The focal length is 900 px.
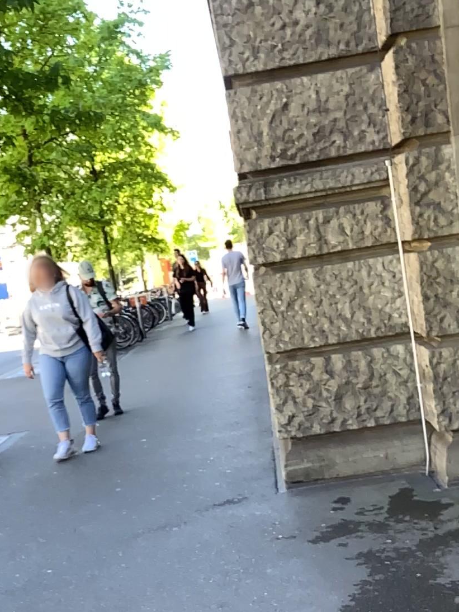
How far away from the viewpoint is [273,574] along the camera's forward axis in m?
3.81

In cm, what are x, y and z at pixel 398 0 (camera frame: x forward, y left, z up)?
(462, -84, 151)

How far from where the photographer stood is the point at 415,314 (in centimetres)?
480

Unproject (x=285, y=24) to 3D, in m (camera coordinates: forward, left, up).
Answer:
(4.96, -0.30, 1.49)

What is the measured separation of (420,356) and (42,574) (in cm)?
225

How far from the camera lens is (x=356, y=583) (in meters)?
3.57

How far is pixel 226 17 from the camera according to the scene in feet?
16.3

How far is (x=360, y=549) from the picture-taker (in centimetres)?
395

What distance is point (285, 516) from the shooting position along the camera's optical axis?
459cm

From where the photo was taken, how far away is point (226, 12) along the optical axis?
496cm

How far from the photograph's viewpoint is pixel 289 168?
503 centimetres

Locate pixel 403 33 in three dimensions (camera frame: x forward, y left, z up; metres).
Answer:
(4.64, -0.87, 1.35)

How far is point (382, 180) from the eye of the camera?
5.04 metres
